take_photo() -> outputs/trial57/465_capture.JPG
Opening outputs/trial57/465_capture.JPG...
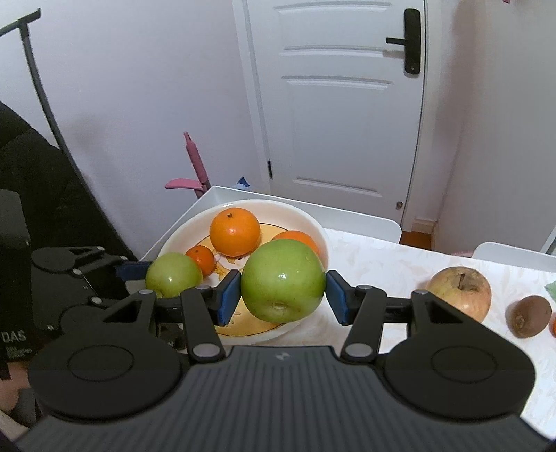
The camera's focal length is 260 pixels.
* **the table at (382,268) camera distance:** 28.5 cm
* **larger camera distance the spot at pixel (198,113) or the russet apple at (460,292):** The spot at pixel (198,113)
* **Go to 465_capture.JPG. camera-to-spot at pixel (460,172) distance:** 88.3 cm
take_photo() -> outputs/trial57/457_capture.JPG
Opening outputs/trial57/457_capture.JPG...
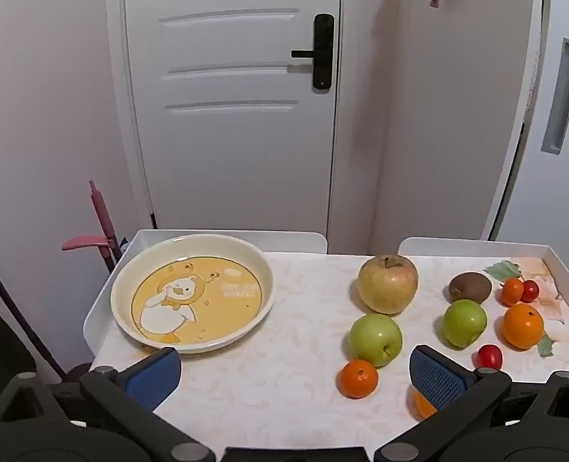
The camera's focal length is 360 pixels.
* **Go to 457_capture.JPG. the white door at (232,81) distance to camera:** 120.6 cm
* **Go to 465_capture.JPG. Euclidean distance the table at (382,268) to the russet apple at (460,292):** 11.1 cm
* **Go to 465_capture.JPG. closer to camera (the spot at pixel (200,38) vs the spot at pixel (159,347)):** The spot at pixel (159,347)
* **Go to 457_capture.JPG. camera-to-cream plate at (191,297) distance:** 42.7 cm
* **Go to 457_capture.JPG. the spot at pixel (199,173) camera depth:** 140.7 cm
